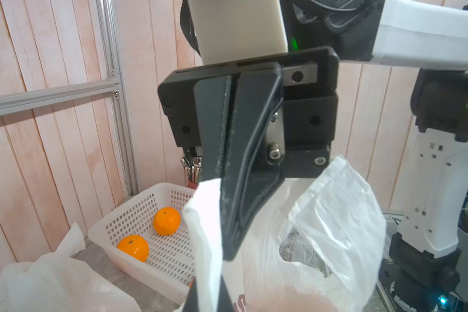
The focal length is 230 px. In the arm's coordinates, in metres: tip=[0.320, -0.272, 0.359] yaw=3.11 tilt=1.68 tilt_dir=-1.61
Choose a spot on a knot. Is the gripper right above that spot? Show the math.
Knot: at (6, 307)
Spot straight below the gripper: (210, 283)
Gap right in the picture ≈ -0.256 m
Gap up in the picture ≈ 0.126 m (measured in the arm's xy plane; from this camera angle, the point appears below the landing spot)
Picture right, in the arm's axes = (cos(yaw), sin(yaw)) = (cos(3.11), sin(3.11)) = (-1.000, 0.032)
Picture up, in the arm's axes = (-sin(yaw), cos(yaw)) = (-0.032, -1.000)
Move = gap right · picture right + gap up · picture up = -0.256 · (-1.000, 0.032) + 0.126 · (-0.032, -1.000) = (0.252, -0.134) m
Goal = tip + move = (0.320, -0.272) + (0.252, -0.134) = (0.572, -0.406) m
Length of the move = √(0.252² + (-0.134)²) = 0.285 m
Lined up (within 0.02 m)? 0.285 ≥ 0.02, so no
